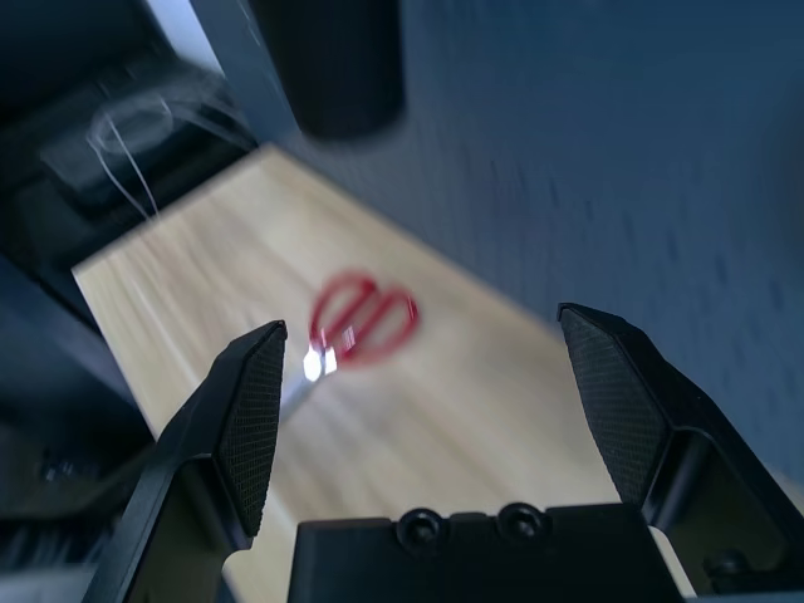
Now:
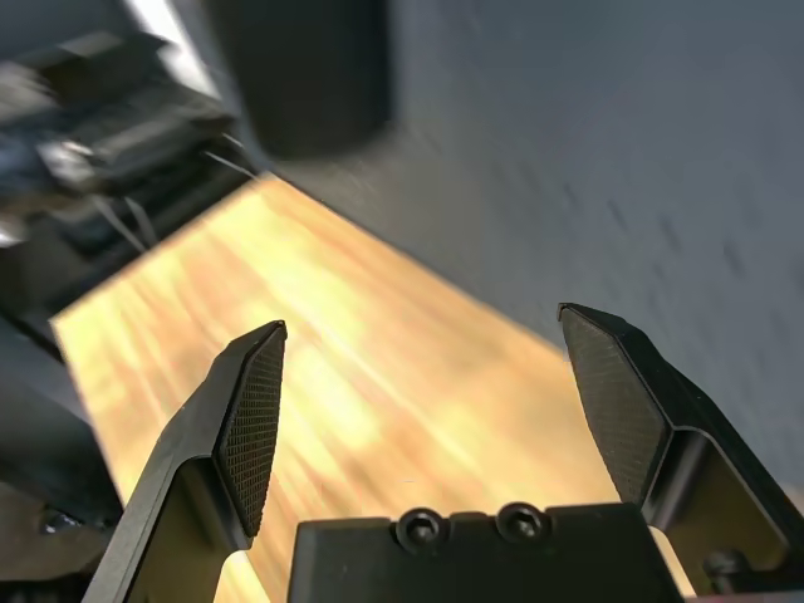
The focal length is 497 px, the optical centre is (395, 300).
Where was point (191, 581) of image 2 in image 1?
on the gripper
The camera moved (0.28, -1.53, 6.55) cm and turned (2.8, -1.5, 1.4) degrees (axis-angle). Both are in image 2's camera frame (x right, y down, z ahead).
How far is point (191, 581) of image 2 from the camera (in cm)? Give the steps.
Match in image 1: it moves with the camera, so can't triangulate
Depth by eye: about 7.8 cm
